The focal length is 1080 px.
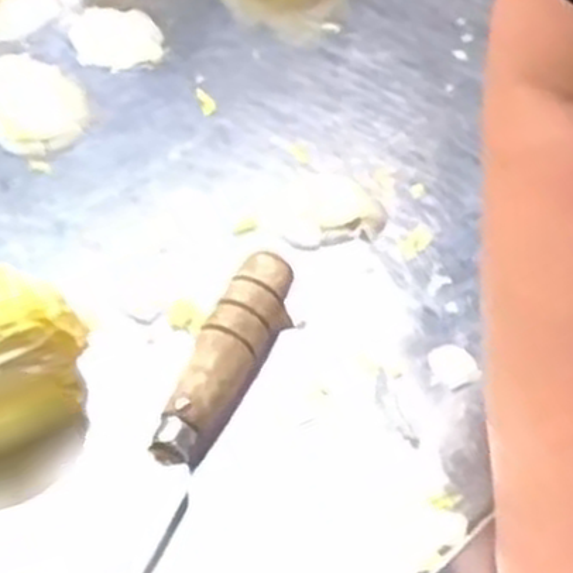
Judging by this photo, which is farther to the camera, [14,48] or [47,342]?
[14,48]

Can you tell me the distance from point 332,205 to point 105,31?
0.158 metres

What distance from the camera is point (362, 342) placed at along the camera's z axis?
1.535ft

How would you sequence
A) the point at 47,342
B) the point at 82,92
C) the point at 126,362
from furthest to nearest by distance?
the point at 82,92
the point at 126,362
the point at 47,342

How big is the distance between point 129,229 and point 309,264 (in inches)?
3.30

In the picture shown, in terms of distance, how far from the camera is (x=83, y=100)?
529mm

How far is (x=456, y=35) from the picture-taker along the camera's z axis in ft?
1.903

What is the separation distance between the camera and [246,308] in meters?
0.439

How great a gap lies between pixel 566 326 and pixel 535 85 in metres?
0.076

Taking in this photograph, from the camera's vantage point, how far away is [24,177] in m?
0.502

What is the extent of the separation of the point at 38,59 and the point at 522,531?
331 millimetres

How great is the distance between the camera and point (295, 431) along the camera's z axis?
43.8cm

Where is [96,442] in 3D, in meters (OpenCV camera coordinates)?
(-0.076, 0.062, 0.429)

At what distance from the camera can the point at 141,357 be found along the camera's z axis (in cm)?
45.5

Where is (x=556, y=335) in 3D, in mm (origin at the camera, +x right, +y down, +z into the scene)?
(85, 15, 349)

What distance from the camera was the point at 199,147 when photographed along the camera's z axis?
52.6 centimetres

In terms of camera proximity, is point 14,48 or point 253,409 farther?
point 14,48

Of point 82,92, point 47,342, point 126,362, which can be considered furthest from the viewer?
point 82,92

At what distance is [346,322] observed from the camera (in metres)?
0.474

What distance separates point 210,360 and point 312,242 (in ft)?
0.303

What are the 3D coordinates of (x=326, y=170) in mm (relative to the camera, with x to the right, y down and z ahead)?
(19, -56, 521)

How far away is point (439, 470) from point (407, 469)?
0.042 feet

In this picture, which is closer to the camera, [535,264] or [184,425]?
[535,264]
